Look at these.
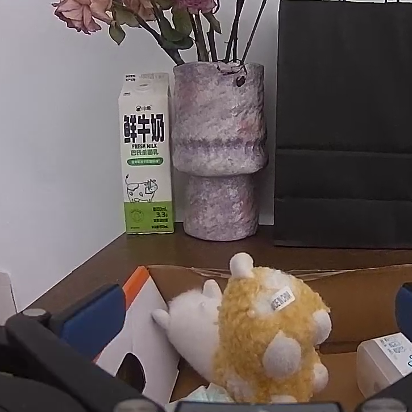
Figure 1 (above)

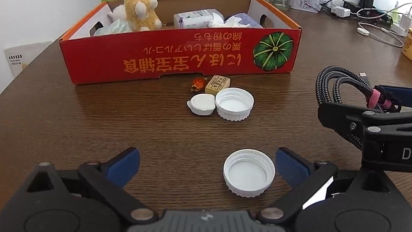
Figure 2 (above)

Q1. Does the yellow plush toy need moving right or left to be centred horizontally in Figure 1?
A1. left

